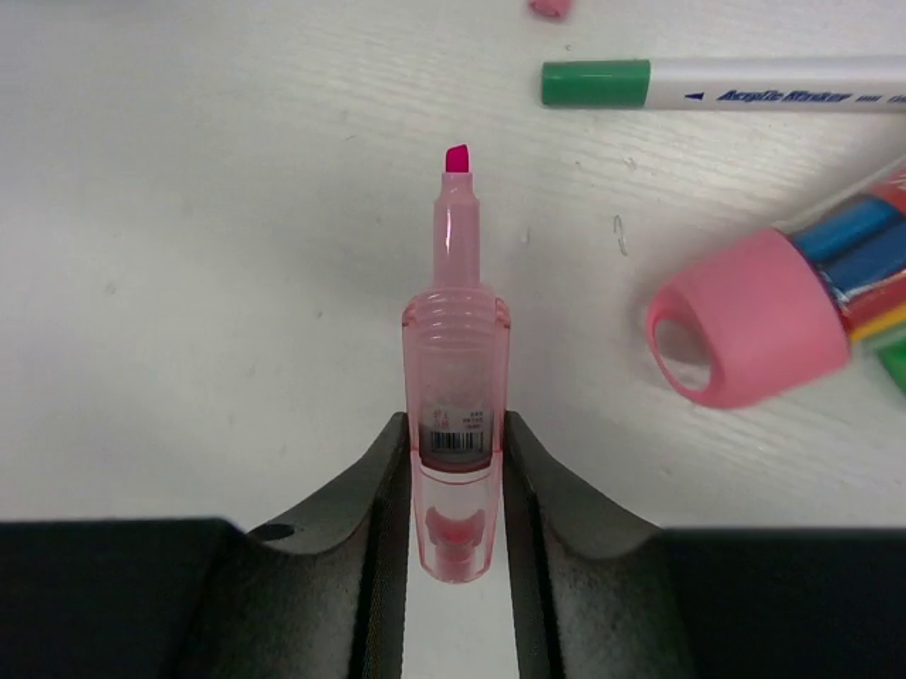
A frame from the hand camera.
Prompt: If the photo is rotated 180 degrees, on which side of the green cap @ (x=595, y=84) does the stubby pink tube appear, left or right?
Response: left

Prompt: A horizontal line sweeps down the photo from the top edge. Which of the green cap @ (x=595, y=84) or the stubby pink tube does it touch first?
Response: the green cap

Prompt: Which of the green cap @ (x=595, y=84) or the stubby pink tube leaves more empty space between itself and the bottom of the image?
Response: the green cap

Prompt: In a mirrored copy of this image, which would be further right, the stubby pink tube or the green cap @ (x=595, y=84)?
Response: the green cap

